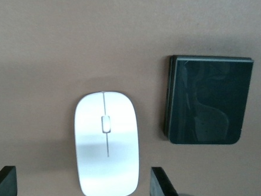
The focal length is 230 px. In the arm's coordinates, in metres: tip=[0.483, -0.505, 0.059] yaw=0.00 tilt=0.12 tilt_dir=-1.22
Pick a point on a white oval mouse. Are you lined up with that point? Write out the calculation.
White oval mouse: pixel (105, 146)
Going straight down, the gripper lands at: (84, 153)
Gap right in the picture ~ 0.019 m
Gap up in the picture ~ 0.007 m
Picture right, in the arm's axes = (cos(yaw), sin(yaw)) = (cos(0.00), sin(0.00)) = (1.000, 0.000)
Picture up, in the arm's axes = (-sin(yaw), cos(yaw)) = (0.000, 1.000)
Move = gap right * picture right + gap up * picture up = 0.019 * (1.000, 0.000) + 0.007 * (0.000, 1.000) = (0.019, 0.007) m
Target = tip + move = (0.483, -0.505) + (0.019, 0.007) = (0.502, -0.498) m
Distance to move = sqrt(0.019**2 + 0.007**2) = 0.02025 m
Lined up (within 0.02 m)? 0.02025 >= 0.02, so no
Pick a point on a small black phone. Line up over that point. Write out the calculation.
Small black phone: pixel (207, 99)
Going straight down, the gripper lands at: (84, 153)
Gap right in the picture ~ 0.113 m
Gap up in the picture ~ 0.045 m
Picture right, in the arm's axes = (cos(yaw), sin(yaw)) = (cos(0.00), sin(0.00)) = (1.000, 0.000)
Picture up, in the arm's axes = (-sin(yaw), cos(yaw)) = (0.000, 1.000)
Move = gap right * picture right + gap up * picture up = 0.113 * (1.000, 0.000) + 0.045 * (0.000, 1.000) = (0.113, 0.045) m
Target = tip + move = (0.483, -0.505) + (0.113, 0.045) = (0.596, -0.460) m
Distance to move = sqrt(0.113**2 + 0.045**2) = 0.122 m
Already lined up (within 0.02 m)? 0.122 >= 0.02, so no
